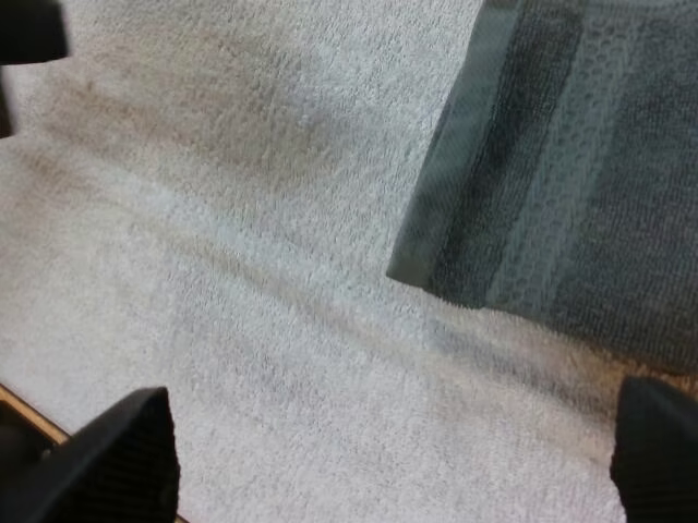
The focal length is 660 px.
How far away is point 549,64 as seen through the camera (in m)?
0.301

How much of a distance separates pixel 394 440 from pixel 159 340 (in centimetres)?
17.6

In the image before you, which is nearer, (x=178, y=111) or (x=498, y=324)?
(x=498, y=324)

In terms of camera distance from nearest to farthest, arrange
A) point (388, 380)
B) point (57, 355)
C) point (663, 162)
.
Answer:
point (663, 162), point (388, 380), point (57, 355)

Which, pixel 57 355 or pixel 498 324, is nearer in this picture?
pixel 498 324

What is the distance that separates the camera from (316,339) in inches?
15.39

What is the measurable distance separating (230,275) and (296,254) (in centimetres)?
4.8

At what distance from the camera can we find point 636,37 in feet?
0.927

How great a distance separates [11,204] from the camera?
0.536 m

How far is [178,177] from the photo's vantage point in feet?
1.503

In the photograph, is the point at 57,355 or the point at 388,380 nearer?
the point at 388,380

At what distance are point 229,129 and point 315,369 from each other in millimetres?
173

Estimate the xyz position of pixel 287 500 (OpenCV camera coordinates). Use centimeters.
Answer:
(-4.0, 13.2, 38.4)

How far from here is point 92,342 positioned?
1.544ft

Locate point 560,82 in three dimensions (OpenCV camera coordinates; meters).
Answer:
(0.091, -0.085, 0.299)

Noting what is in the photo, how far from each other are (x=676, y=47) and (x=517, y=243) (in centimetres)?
10.2

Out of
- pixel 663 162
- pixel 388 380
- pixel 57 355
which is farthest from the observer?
pixel 57 355

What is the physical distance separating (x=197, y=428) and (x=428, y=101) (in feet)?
0.797

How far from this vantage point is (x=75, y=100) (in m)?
0.514

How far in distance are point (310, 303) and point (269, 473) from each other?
102 mm

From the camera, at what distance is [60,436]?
18.47 inches

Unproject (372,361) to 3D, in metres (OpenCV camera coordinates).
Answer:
(0.009, 0.050, 0.371)

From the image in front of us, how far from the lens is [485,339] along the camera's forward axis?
340mm
